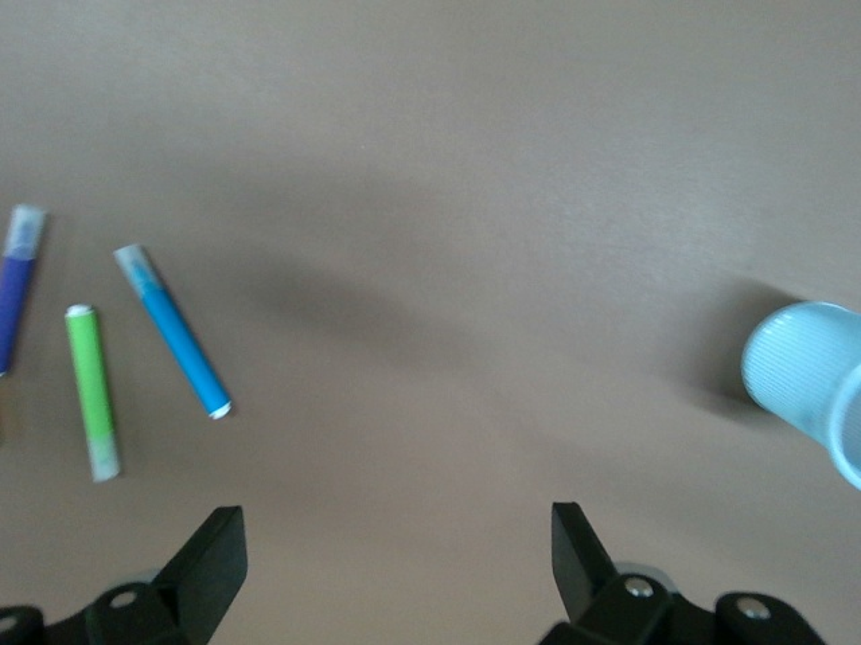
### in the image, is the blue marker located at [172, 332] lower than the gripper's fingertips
No.

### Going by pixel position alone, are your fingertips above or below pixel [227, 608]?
The fingertips appear above pixel [227, 608] in the camera image.

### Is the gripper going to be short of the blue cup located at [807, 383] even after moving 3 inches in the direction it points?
Yes.

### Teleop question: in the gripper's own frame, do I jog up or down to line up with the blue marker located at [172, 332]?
For pointing at the blue marker located at [172, 332], the required vertical shift in gripper coordinates is up.

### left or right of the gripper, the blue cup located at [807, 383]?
Going by the photo, right.

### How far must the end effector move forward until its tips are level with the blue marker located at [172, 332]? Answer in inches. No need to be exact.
8 inches ahead.

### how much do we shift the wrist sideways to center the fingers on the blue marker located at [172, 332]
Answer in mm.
For the blue marker located at [172, 332]: 165 millimetres left.

